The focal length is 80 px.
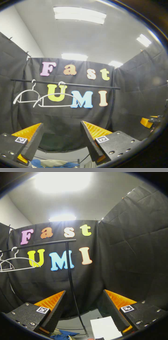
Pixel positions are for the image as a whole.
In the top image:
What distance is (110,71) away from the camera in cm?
120.8

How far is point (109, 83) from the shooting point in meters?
1.164

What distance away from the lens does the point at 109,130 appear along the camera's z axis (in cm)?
81.2

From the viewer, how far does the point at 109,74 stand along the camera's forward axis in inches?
47.03

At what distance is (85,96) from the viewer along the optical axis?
100.3 centimetres
